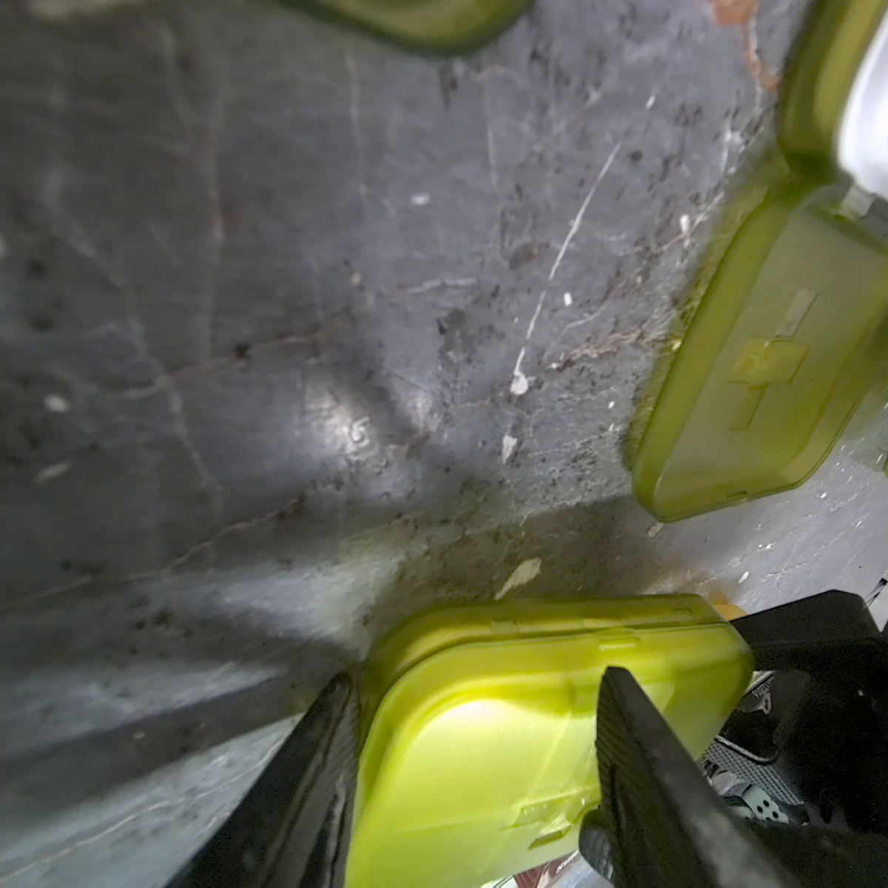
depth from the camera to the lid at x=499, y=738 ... 3.7 inches
